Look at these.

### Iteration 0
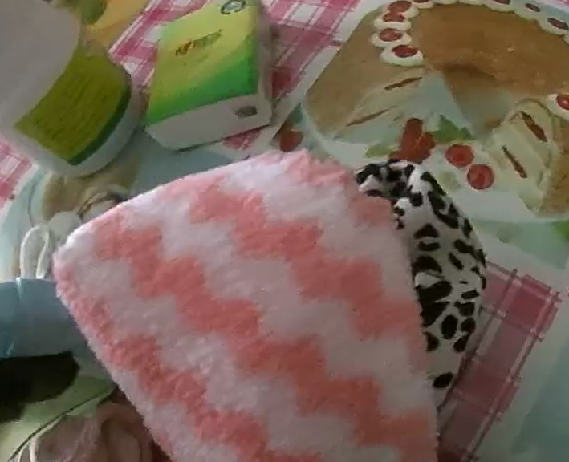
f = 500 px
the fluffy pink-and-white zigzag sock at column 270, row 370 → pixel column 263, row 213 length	0.03 meters
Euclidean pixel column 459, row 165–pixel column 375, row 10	0.09 meters
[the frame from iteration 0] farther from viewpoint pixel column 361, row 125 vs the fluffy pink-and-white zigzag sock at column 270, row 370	pixel column 361, row 125

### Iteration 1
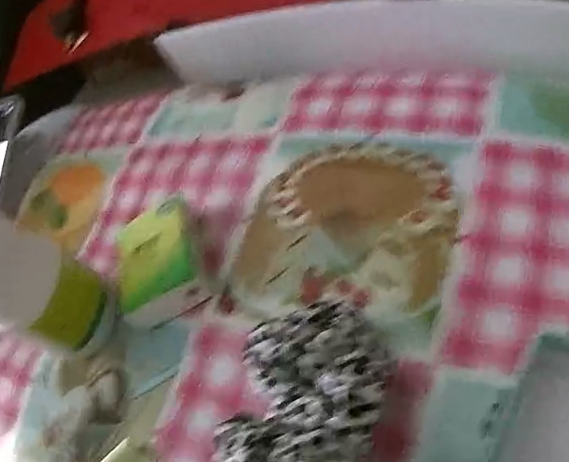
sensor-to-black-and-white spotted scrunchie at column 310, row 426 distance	0.16 meters
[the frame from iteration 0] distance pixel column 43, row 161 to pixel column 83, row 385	0.11 meters
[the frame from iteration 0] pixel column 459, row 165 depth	0.16 meters

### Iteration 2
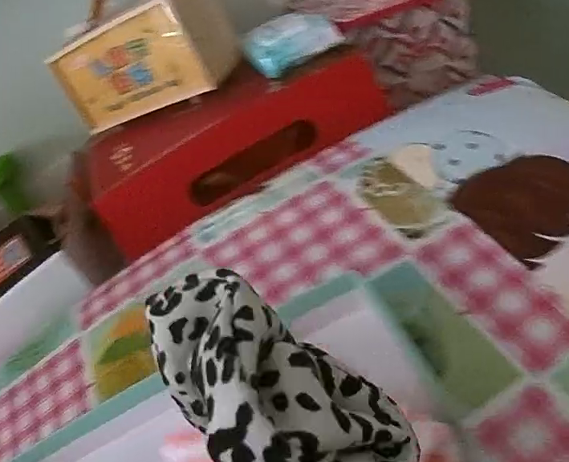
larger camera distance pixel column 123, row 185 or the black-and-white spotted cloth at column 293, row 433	pixel column 123, row 185

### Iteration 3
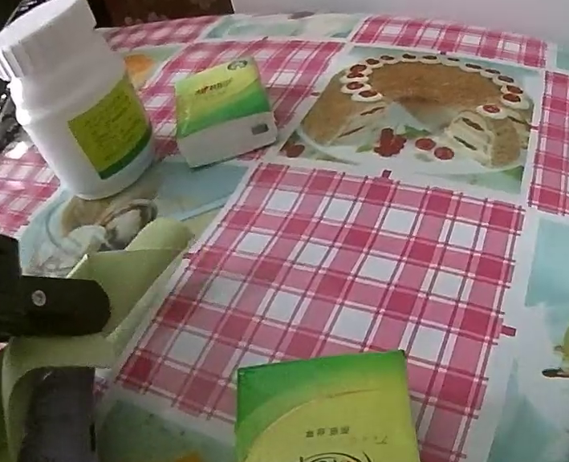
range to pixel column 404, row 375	0.12 meters
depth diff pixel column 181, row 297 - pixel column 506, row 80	-0.06 meters
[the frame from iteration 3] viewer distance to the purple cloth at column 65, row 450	0.13 meters
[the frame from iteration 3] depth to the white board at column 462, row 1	0.34 meters
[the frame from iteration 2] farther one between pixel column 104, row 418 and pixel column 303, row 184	pixel column 303, row 184
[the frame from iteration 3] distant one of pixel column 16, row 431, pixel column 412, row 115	pixel column 412, row 115
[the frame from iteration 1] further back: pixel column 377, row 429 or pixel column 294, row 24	pixel column 294, row 24
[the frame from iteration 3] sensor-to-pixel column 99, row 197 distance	0.25 meters
